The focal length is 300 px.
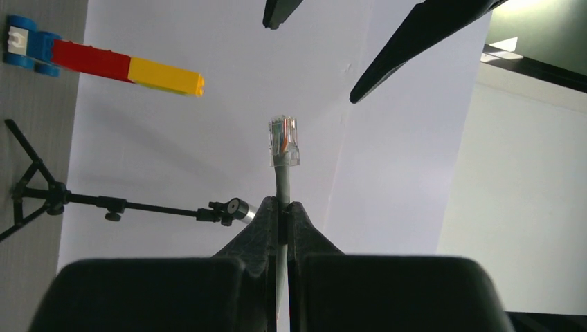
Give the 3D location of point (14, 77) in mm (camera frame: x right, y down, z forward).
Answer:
(-378, -126, 407)

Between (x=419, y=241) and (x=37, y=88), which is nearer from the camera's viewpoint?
(x=37, y=88)

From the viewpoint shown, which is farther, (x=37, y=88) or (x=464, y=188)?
(x=464, y=188)

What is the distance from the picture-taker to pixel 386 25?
726mm

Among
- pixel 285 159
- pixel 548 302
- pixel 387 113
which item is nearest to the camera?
pixel 285 159

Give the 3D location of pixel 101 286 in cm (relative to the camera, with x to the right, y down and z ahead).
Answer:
(-2.1, 1.3, 3.2)

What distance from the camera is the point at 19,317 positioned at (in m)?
0.514

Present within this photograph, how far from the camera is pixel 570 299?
1146 mm

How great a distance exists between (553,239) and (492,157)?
1.462 feet

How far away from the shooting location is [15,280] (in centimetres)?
48.5

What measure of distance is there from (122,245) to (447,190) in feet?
2.772

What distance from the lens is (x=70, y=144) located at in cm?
59.0

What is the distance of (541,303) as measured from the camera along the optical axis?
1112mm

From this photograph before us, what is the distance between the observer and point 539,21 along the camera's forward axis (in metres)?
0.923

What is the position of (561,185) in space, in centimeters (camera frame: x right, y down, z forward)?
(95.4, 5.4, 103.8)

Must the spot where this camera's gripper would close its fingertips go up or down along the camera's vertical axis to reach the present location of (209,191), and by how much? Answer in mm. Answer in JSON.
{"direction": "down", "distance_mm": 34}

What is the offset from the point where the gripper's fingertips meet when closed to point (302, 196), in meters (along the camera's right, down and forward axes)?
(0.034, 0.050, 0.602)

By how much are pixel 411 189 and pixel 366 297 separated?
84.6 centimetres

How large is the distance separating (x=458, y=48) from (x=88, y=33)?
2.851 ft

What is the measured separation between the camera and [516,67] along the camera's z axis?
912mm

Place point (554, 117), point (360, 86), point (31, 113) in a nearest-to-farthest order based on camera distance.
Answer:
point (360, 86) < point (31, 113) < point (554, 117)

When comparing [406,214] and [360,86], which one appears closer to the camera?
[360,86]

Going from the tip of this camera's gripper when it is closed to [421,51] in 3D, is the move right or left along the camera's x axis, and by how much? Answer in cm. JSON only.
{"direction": "right", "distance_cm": 6.5}

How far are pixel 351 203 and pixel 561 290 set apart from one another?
100.7cm

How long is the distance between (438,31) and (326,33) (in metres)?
0.627

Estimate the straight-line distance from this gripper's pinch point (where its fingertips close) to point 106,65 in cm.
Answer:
40.0

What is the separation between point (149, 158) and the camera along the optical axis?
2.159 feet
